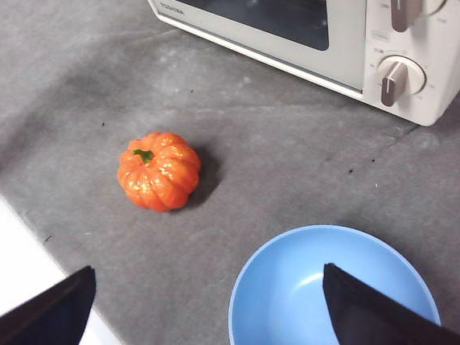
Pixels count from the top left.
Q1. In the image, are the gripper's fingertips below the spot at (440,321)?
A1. No.

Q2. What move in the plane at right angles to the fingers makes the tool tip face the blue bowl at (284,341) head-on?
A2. To face the blue bowl head-on, the hand should translate 58 millimeters to the right and 142 millimeters down.

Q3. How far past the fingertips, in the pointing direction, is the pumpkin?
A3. The forward distance from the fingertips along the tool axis to the pumpkin is 224 millimeters.

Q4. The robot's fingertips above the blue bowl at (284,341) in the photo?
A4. Yes.

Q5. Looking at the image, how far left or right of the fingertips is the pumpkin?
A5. Measured left/right from the fingertips, the pumpkin sits 48 millimeters to the left.

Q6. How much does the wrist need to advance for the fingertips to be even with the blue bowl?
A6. Along where the gripper points, the separation between its tips and the blue bowl is 119 millimeters.

